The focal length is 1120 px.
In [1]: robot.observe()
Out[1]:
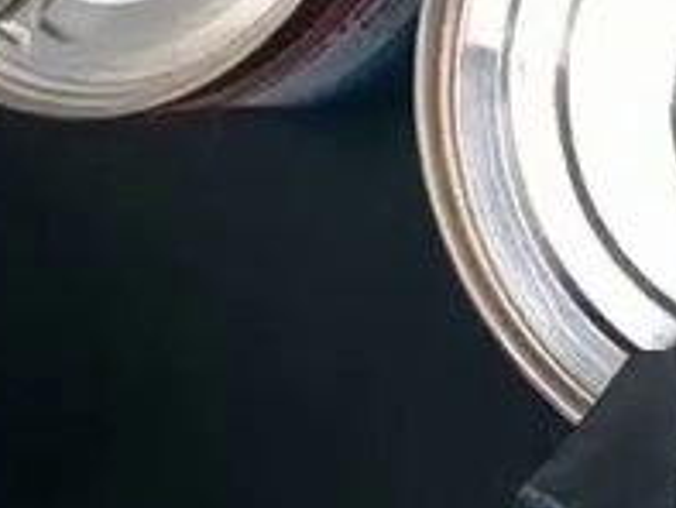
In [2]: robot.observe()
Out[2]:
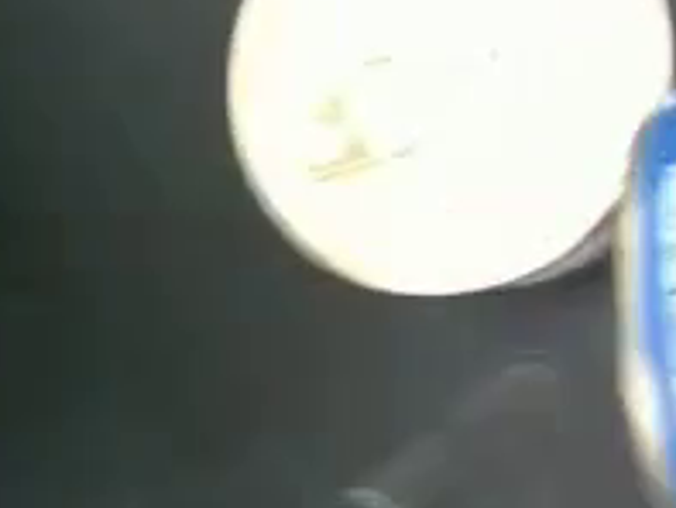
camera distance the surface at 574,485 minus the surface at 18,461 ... -7 cm
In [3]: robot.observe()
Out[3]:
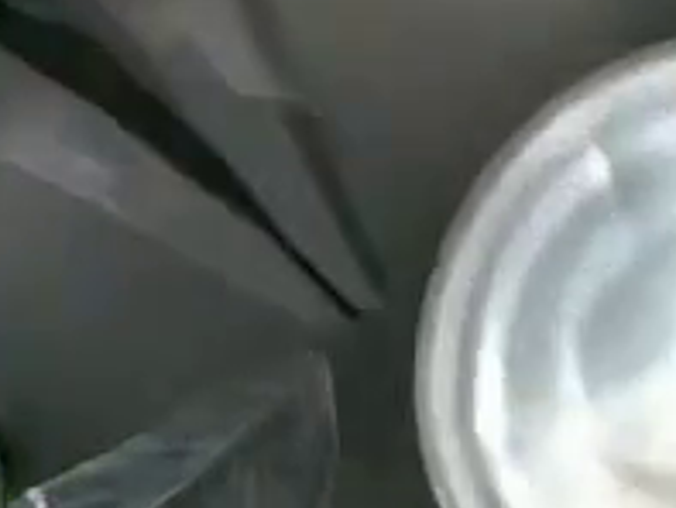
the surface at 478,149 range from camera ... 23 cm
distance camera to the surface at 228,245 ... 18 cm
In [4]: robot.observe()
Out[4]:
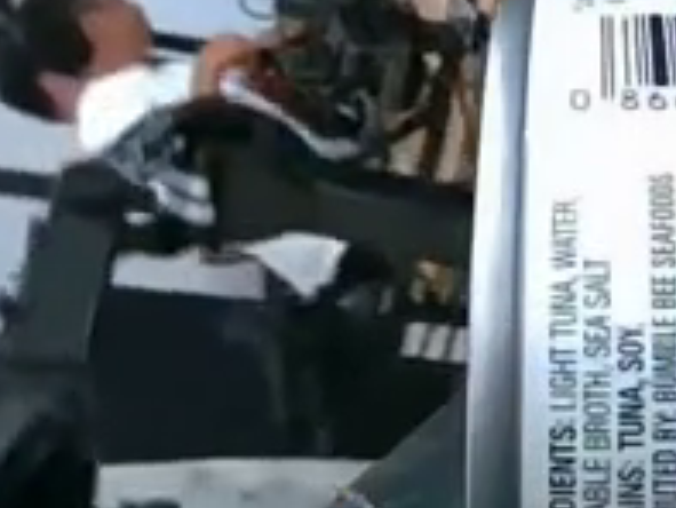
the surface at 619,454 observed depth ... 7 cm
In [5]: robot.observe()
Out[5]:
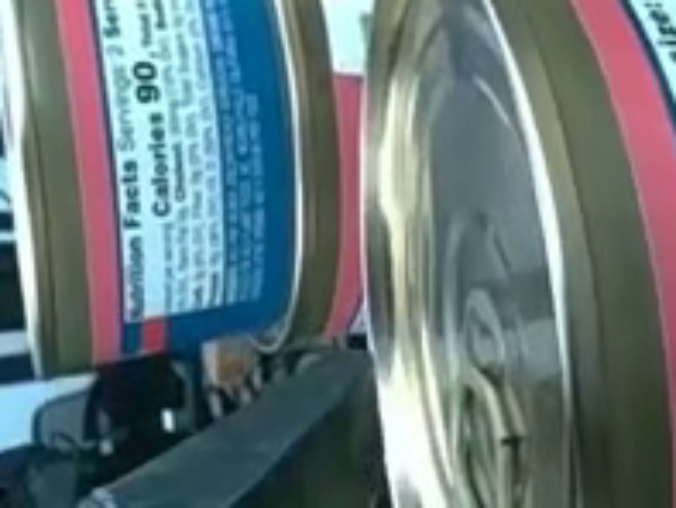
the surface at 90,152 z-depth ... 18 cm
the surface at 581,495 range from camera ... 9 cm
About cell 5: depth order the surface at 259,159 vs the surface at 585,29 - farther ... the surface at 259,159
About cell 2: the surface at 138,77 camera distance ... 30 cm
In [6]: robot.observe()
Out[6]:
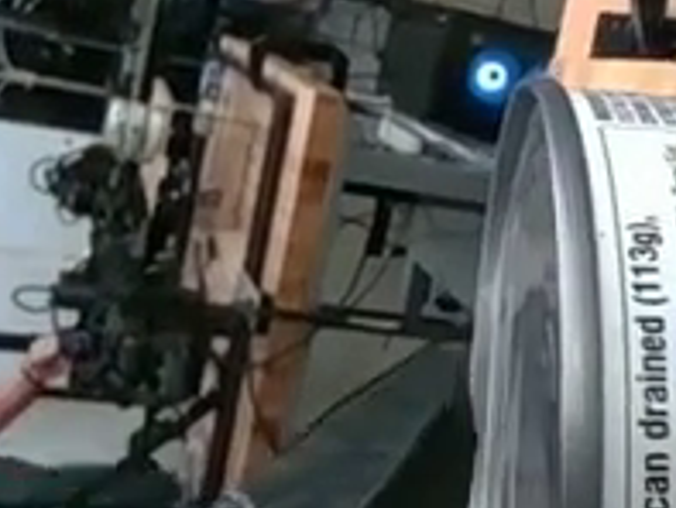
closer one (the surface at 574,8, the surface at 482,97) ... the surface at 574,8
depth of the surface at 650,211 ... 9 cm
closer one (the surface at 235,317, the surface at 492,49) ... the surface at 235,317
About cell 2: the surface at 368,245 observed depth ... 22 cm
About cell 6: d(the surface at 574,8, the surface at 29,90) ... 393 cm
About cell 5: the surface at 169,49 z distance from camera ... 19 cm
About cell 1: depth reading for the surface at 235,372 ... 19 cm
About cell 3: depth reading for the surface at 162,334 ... 27 cm
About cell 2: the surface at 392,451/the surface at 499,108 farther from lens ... the surface at 392,451
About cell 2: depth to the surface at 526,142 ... 21 cm
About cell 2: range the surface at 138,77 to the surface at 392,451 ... 11 cm
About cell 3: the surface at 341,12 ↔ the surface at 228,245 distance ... 10 cm
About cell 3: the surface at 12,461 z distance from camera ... 29 cm
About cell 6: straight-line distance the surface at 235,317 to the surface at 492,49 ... 88 cm
